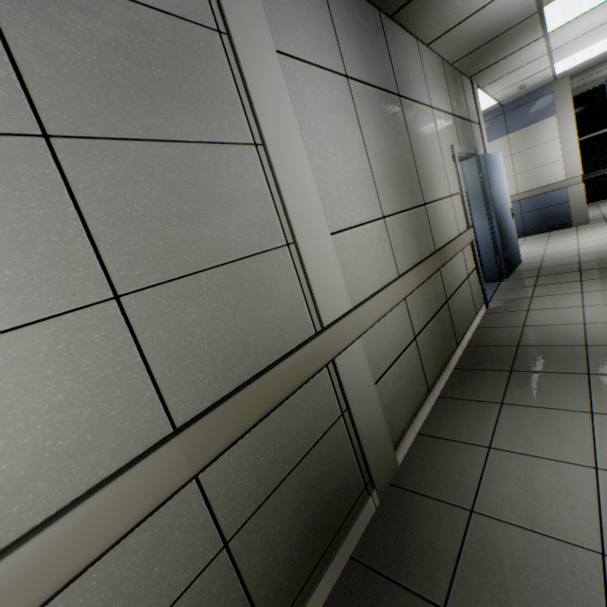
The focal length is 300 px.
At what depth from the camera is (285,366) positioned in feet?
4.50

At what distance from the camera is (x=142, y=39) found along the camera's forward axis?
1.10m

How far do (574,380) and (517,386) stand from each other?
1.22 ft

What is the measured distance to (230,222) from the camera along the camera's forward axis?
1289 mm

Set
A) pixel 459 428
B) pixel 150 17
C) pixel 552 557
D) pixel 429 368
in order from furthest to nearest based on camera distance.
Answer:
pixel 429 368
pixel 459 428
pixel 552 557
pixel 150 17

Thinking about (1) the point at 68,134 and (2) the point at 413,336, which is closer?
(1) the point at 68,134

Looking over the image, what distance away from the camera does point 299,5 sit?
1.81 meters

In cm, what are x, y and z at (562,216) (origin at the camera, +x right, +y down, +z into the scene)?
(636, -213, 744)

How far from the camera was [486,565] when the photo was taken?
4.47ft

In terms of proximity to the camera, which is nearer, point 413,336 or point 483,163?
point 413,336

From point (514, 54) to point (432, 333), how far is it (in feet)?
15.7

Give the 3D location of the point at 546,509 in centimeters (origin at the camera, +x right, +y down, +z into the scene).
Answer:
(121, 102, 150)

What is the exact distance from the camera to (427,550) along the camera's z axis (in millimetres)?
1496

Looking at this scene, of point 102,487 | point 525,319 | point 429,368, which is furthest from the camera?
point 525,319

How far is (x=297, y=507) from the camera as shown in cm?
139

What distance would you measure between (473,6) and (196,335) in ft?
13.6

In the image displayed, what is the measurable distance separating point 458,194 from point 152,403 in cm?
414

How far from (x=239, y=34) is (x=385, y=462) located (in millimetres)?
2448

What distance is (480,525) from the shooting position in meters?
1.53

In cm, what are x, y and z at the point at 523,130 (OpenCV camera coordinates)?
(532, -420, 736)

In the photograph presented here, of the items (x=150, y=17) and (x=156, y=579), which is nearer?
(x=156, y=579)

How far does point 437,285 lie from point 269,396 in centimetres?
232

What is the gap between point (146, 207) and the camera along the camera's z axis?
1044 mm
